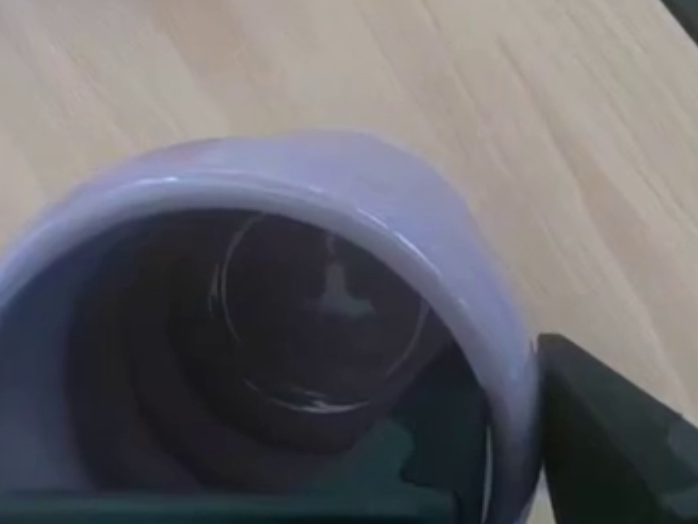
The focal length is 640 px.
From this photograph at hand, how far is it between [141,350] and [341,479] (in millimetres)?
82

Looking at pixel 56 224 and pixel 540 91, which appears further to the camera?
pixel 540 91

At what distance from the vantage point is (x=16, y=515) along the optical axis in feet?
0.12

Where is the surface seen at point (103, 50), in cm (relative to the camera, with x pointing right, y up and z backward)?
(-7.8, 6.8, -22.1)

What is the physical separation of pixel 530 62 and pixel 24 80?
0.32 m

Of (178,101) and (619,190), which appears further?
(178,101)

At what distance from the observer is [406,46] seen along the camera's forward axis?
7.89 inches

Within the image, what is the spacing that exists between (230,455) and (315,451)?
17mm

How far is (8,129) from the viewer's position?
39.3cm

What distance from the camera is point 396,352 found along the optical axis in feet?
0.46

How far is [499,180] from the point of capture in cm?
18.9

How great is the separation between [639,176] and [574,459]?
5.00 inches

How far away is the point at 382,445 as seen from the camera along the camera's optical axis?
68 mm

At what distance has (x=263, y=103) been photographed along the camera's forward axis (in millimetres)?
208

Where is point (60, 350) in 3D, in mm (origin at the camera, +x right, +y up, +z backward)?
(-48, -15, -117)

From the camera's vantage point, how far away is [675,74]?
0.600 ft

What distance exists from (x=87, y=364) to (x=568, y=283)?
4.95 inches

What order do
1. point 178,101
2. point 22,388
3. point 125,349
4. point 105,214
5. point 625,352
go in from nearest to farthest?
point 105,214 → point 22,388 → point 125,349 → point 625,352 → point 178,101

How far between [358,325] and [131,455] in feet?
0.17

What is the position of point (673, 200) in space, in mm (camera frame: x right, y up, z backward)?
(96, 18, -179)

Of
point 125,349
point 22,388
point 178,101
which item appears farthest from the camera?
point 178,101

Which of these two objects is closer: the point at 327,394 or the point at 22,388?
the point at 22,388

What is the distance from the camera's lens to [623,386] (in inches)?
3.20
